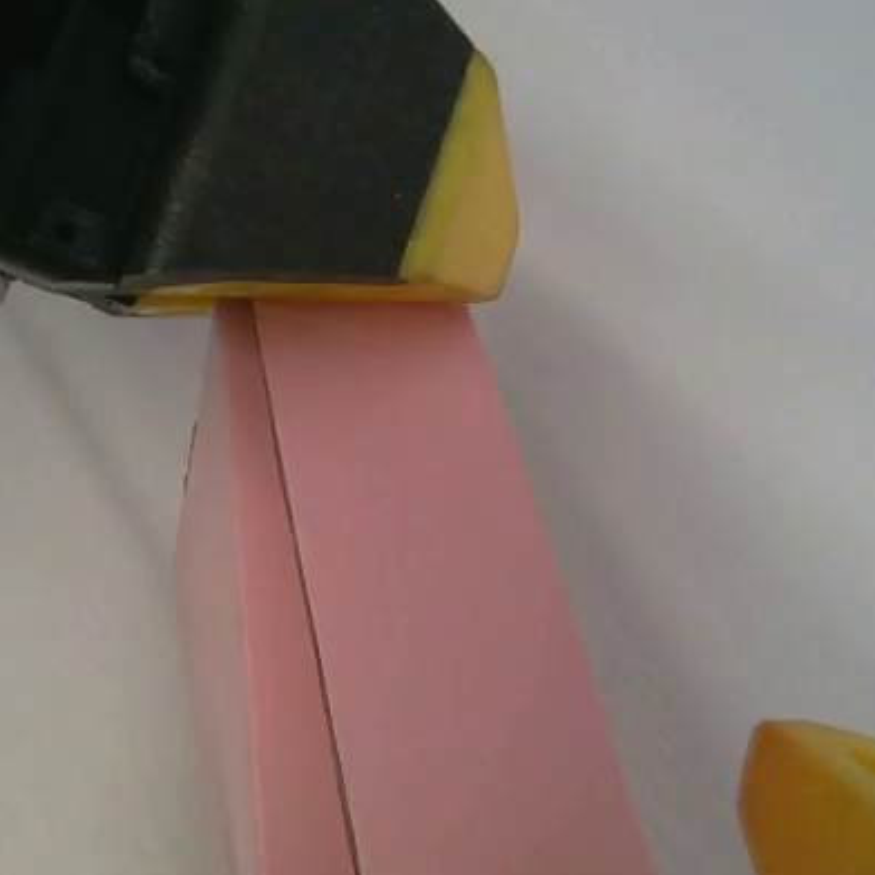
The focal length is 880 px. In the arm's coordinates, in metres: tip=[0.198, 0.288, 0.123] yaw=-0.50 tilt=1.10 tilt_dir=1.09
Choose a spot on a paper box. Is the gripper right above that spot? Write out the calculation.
Paper box: pixel (400, 606)
Going straight down, the gripper lands at: (369, 770)
Offset right in the picture ≈ 0.004 m
Offset up in the picture ≈ 0.019 m
Picture right, in the arm's axes = (cos(yaw), sin(yaw)) = (cos(-0.50), sin(-0.50)) = (0.878, -0.479)
Picture up, in the arm's axes = (-sin(yaw), cos(yaw)) = (0.479, 0.878)
Move = offset right × picture right + offset up × picture up = 0.004 × (0.878, -0.479) + 0.019 × (0.479, 0.878) = (0.013, 0.015) m
Target = tip + move = (0.198, 0.288) + (0.013, 0.015) = (0.211, 0.303) m
Length of the move = √(0.013² + 0.015²) = 0.01985 m
Lined up (within 0.02 m)? 0.01985 < 0.02, so yes
